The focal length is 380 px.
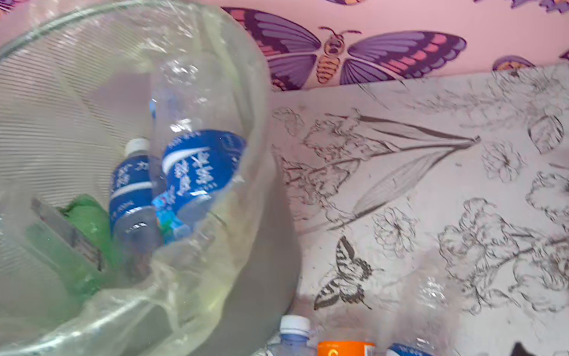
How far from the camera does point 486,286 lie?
1.400ft

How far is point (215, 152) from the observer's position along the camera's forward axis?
0.280m

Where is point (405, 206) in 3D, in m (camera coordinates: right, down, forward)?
(0.161, 0.034, 0.496)

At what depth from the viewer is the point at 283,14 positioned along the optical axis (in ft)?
1.748

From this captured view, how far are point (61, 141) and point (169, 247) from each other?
24.3cm

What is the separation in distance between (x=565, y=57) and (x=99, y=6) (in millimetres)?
627

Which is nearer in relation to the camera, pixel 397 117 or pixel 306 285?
pixel 306 285

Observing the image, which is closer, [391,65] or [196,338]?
[196,338]

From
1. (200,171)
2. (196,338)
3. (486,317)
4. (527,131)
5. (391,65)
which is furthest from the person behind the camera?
(391,65)

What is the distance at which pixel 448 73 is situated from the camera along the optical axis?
0.588 metres

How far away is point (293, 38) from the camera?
564mm

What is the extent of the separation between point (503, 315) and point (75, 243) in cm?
42.5

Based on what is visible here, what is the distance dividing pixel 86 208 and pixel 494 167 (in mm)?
484

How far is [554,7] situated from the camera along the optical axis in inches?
19.11

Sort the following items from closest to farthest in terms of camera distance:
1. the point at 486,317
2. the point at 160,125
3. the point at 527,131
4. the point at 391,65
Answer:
1. the point at 160,125
2. the point at 486,317
3. the point at 527,131
4. the point at 391,65

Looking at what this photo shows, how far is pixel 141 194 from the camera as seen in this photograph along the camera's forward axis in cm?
35.7

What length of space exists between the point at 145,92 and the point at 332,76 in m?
0.318

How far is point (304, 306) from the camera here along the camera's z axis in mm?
461

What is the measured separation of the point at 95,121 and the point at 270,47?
0.925 feet

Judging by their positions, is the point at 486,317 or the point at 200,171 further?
the point at 486,317

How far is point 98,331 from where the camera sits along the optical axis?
0.187m

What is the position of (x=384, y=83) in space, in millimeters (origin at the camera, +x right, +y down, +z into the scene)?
(163, -143, 602)

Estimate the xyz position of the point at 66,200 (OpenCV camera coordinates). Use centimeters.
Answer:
(-21.2, 1.9, 40.0)
